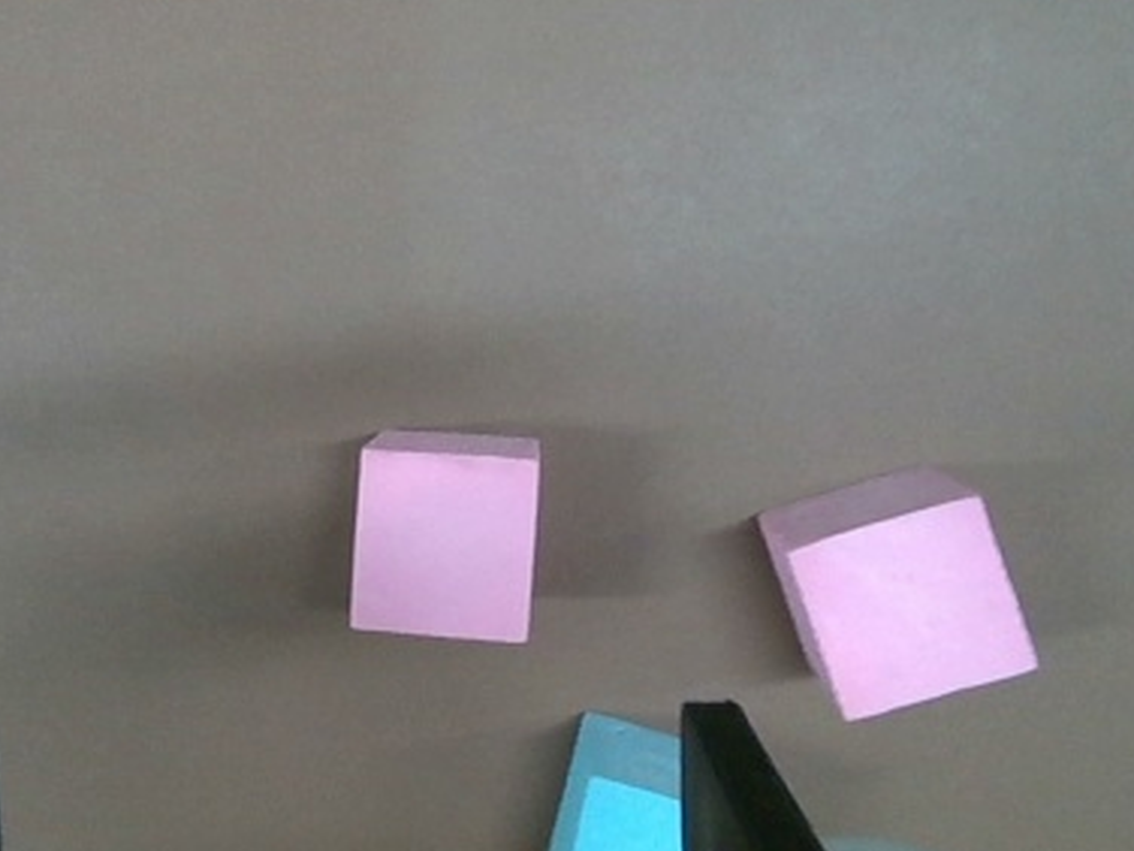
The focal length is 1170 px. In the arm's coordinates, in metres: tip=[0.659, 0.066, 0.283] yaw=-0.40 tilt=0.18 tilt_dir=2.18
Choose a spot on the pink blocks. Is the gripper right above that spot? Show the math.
Pink blocks: pixel (447, 535)
Where the gripper would land: (484, 463)
Gap right in the image ≈ -0.011 m
Gap up in the image ≈ -0.024 m
Image right, in the arm's axes = (cos(yaw), sin(yaw)) = (cos(-0.40), sin(-0.40)) = (0.921, -0.389)
Image up, in the arm's axes = (-sin(yaw), cos(yaw)) = (0.389, 0.921)
Move = gap right · image right + gap up · image up = -0.011 · (0.921, -0.389) + (-0.024) · (0.389, 0.921) = (-0.019, -0.018) m
Target = tip + move = (0.659, 0.066) + (-0.019, -0.018) = (0.640, 0.048) m
Distance to move = √((-0.019)² + (-0.018)²) = 0.026 m
Lined up (within 0.02 m)? 0.026 ≥ 0.02, so no
